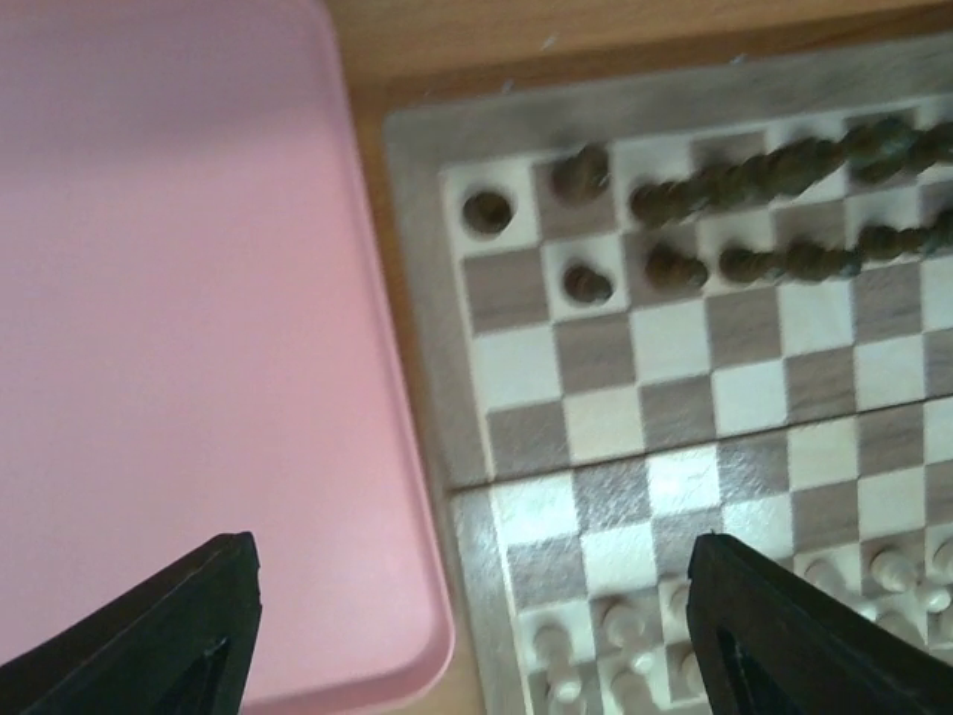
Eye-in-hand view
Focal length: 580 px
Q: How far should I advance the hand so its fingertips are level with the pink tray at (200, 371)?
A: 141 mm
Q: How far above or below the gripper's pointing line is the dark brown pawn at (487, 212) in the wrist camera image?
A: Up: 31 mm
Q: What advance is still needed to bring the fingertips level with the dark brown pawn at (487, 212)?
A: 142 mm
